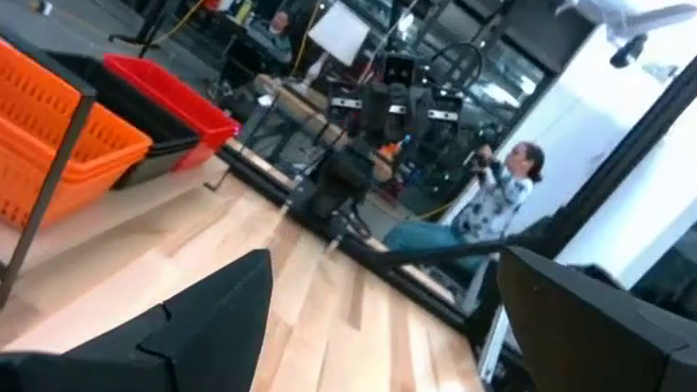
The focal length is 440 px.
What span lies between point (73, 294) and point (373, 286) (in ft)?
1.626

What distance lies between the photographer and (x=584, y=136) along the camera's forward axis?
470.5 cm

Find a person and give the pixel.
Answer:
[501, 194]

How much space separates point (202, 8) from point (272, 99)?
99.17 inches

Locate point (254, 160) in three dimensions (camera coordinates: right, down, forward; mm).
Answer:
(-198, -74, 921)

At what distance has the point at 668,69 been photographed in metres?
4.502

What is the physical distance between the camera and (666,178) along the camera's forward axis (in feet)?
13.818

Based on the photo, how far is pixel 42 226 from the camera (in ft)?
1.009

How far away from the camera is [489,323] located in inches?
31.94

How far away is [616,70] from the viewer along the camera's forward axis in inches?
181.15

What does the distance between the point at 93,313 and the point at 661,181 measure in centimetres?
507.0

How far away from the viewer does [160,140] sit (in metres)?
0.493

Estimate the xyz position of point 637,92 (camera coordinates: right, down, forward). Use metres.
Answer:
(3.084, -1.108, 4.633)

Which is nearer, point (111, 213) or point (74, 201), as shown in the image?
point (74, 201)

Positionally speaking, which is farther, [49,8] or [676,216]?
[676,216]

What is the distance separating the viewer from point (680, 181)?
4.198 m

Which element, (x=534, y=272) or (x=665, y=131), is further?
(x=665, y=131)

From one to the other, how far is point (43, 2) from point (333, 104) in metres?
4.279
